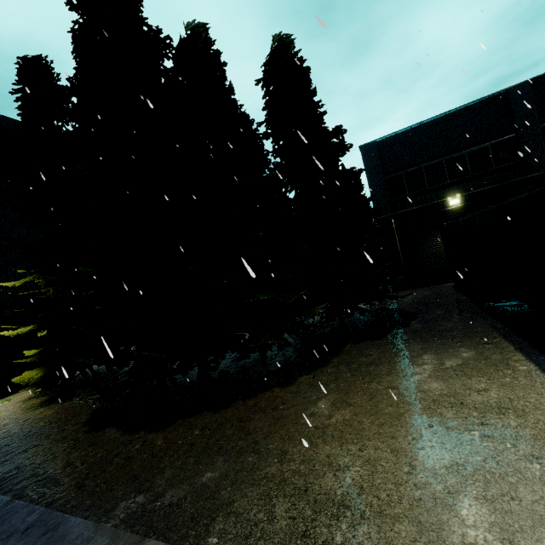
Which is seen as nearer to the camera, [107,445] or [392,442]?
[392,442]

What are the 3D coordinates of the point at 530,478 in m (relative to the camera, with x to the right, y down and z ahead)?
(3.16, 2.52, 3.33)

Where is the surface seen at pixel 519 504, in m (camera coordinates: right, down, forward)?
(2.78, 2.60, 3.06)

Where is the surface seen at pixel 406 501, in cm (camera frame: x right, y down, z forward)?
(168, 286, 341)

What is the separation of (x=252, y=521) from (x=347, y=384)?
3903 mm

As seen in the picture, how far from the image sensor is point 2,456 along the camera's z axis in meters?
7.35

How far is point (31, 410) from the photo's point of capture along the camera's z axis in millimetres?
10781

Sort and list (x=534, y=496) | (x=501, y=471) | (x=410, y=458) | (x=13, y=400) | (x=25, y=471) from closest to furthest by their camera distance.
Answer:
1. (x=534, y=496)
2. (x=501, y=471)
3. (x=410, y=458)
4. (x=25, y=471)
5. (x=13, y=400)

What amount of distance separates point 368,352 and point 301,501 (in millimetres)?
5555

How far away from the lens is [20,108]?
13062 millimetres

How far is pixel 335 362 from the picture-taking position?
847cm

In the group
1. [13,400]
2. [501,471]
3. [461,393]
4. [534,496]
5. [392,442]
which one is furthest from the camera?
[13,400]

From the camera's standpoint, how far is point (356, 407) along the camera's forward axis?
5.73 m

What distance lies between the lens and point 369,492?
365 centimetres

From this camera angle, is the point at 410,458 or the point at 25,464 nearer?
the point at 410,458

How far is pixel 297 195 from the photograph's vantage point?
1353 centimetres

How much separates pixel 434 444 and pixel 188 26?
15.4 meters

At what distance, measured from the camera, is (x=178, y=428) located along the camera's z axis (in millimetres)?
6594

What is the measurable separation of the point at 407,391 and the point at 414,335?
3.80 m

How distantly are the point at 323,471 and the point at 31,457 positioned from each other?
7535 millimetres

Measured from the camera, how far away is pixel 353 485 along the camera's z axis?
12.5ft

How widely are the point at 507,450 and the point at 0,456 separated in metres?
11.5

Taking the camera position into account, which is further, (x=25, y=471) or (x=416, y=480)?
(x=25, y=471)
